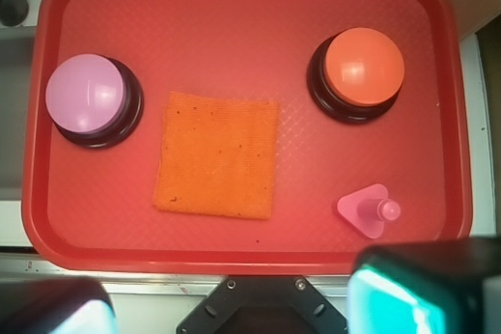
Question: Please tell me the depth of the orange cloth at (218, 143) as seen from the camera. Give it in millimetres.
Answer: 285

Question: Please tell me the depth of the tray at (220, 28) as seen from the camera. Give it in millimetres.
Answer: 306

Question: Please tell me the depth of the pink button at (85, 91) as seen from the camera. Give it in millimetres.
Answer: 266

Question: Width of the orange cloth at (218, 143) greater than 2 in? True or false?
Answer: True.

